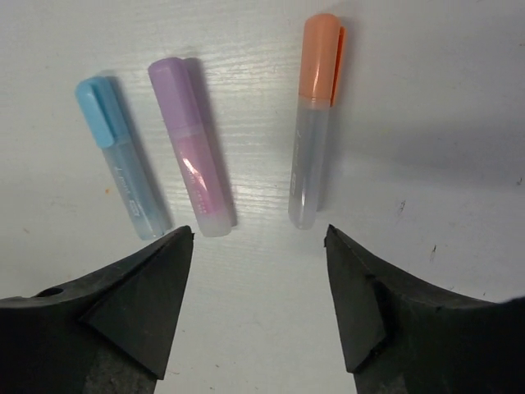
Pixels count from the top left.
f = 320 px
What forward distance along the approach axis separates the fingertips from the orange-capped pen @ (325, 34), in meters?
0.080 m.
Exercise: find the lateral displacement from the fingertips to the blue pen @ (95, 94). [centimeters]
Left: 10.7 cm.
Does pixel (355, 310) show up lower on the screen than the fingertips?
Yes.
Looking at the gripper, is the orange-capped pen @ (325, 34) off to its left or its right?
Right.
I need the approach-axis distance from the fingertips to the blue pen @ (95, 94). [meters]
0.099 m.
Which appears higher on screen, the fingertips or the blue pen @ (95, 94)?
The blue pen @ (95, 94).
